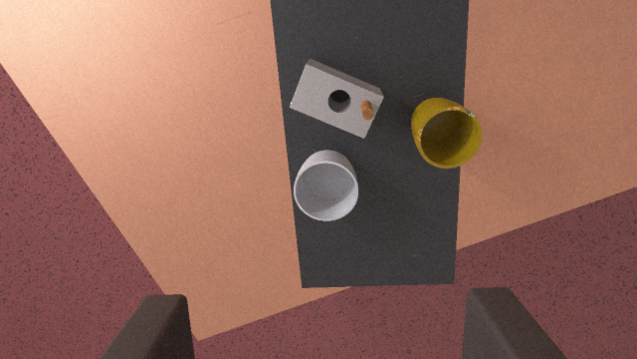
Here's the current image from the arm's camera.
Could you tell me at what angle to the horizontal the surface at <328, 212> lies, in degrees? 88
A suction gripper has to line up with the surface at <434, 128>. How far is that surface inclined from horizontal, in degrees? 0
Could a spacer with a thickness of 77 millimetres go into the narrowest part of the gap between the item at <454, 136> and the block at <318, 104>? No.
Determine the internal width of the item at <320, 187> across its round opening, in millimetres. 67
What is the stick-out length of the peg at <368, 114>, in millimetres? 40
